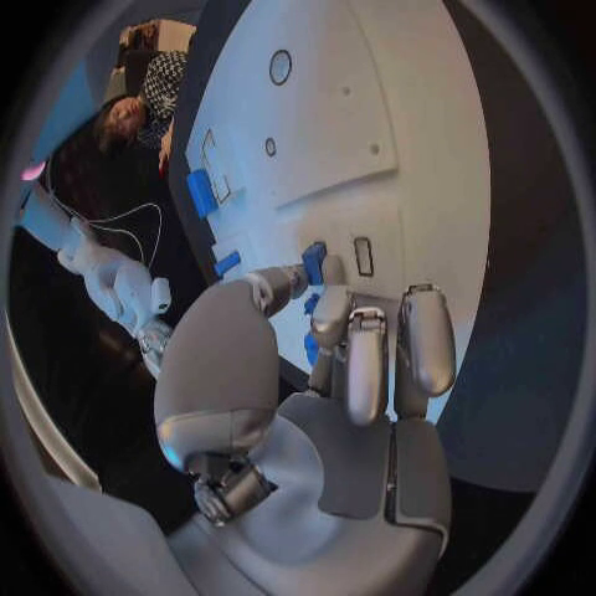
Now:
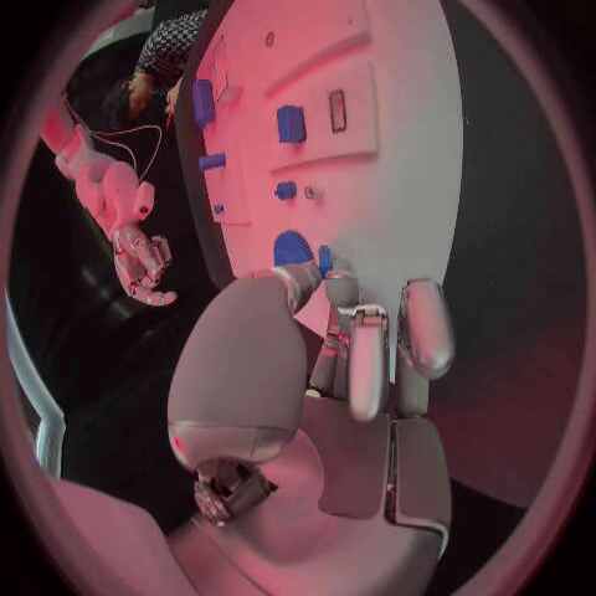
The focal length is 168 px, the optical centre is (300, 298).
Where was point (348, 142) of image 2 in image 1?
[375, 286]
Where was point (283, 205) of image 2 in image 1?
hidden
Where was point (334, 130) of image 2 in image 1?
[361, 274]
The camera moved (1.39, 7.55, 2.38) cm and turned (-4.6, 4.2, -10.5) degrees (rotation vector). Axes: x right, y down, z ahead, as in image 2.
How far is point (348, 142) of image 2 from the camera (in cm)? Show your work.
In image 1: (375, 286)
Lens distortion: too large to triangulate
Estimated depth ≈ 9.0 cm
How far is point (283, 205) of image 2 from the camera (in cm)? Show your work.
In image 1: hidden, so can't triangulate
Estimated depth ≈ 17.1 cm
